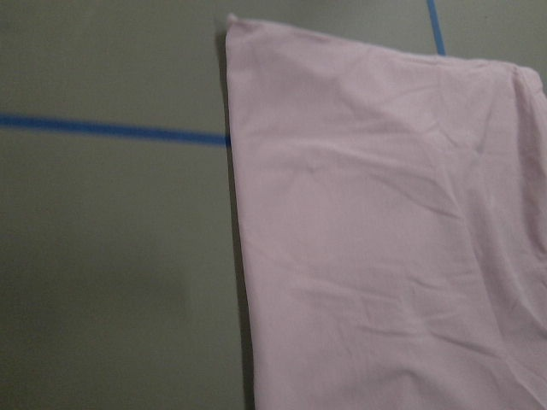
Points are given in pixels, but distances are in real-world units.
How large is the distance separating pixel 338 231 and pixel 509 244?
0.534 feet

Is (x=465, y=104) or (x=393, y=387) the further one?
(x=465, y=104)

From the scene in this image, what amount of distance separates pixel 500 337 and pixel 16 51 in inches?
16.58

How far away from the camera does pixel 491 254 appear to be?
0.34 meters

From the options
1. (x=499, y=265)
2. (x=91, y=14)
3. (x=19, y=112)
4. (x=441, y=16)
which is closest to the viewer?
(x=19, y=112)

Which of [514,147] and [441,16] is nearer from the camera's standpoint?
[514,147]

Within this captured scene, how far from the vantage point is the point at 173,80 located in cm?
30.1

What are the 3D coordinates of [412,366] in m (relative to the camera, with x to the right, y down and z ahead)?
(0.101, 0.116, 0.289)

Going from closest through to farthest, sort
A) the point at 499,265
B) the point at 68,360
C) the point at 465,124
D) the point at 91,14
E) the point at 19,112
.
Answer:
the point at 68,360
the point at 19,112
the point at 91,14
the point at 499,265
the point at 465,124

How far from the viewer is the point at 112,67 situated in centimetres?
29.0

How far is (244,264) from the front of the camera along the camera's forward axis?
27.6cm

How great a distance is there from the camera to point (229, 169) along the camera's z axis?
0.29m

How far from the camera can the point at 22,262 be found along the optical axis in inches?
9.43

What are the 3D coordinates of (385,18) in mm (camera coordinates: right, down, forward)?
(108, -183, 383)

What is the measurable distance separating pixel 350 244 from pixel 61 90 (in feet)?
0.77

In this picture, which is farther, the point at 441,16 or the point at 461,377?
the point at 441,16

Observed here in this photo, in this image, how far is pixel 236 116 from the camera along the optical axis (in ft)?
1.00

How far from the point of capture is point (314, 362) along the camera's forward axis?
0.880ft

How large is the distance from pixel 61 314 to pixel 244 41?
0.799 feet

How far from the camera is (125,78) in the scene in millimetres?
291

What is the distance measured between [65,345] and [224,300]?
97 millimetres

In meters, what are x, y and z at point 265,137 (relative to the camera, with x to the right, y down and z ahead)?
(-0.007, -0.054, 0.307)

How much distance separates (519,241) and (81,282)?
13.80 inches
